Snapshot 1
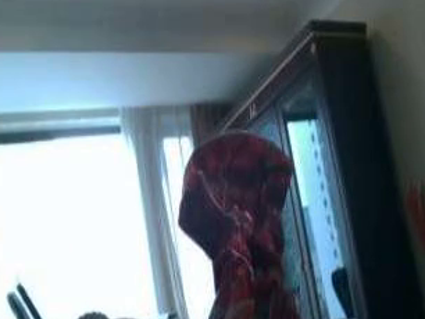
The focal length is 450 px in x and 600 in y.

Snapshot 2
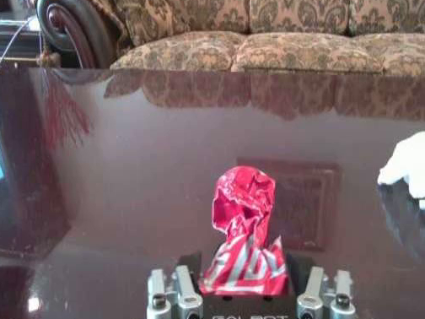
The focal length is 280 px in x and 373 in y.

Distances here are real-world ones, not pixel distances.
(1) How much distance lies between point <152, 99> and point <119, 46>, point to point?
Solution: Looks like 0.79 meters.
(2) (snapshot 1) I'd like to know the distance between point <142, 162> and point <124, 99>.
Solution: It comes to 0.51 meters.
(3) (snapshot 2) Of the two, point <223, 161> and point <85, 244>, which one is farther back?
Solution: point <223, 161>
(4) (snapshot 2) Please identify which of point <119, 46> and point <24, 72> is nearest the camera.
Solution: Going with point <24, 72>.
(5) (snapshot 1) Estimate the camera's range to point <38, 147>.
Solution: I'd say 3.84 meters.
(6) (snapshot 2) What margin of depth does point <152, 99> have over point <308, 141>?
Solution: About 0.16 meters.
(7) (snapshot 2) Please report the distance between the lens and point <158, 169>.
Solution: Roughly 0.38 meters from the viewpoint.
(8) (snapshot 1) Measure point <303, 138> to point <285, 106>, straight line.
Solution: Just about 0.22 meters.
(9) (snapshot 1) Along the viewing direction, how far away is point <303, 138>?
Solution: It's roughly 2.80 meters from the lens.
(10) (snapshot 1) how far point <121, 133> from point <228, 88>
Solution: That's roughly 0.99 meters.
